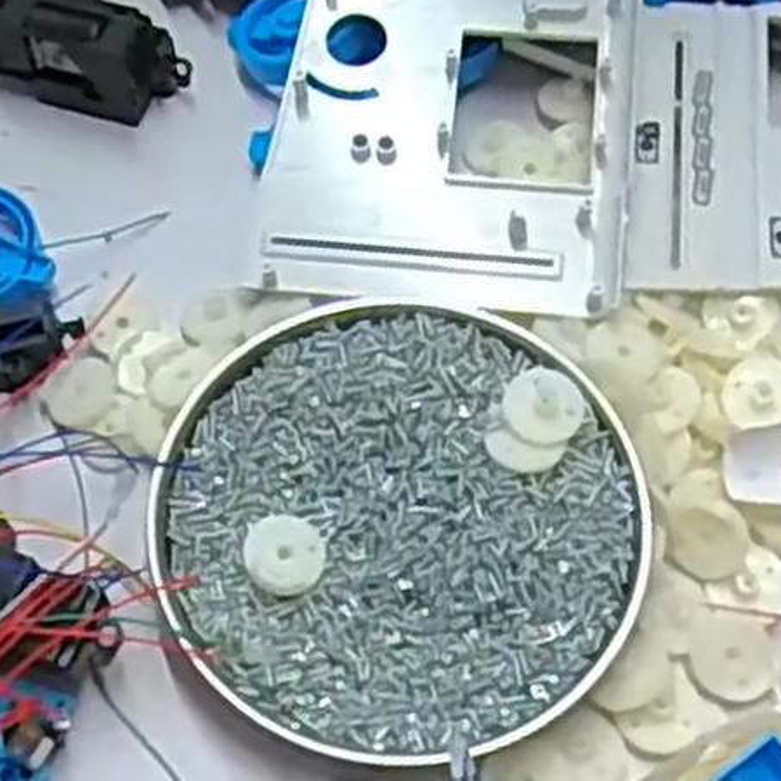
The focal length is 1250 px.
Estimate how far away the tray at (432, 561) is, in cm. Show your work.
Edges: (146, 533), (654, 533)
Physical size ≈ 14.6 cm
Size in the image = 654 - 146 = 508 px
Distance = focal length * physical size / size in the image = 1250 * 14.6 / 508 = 35.9 cm
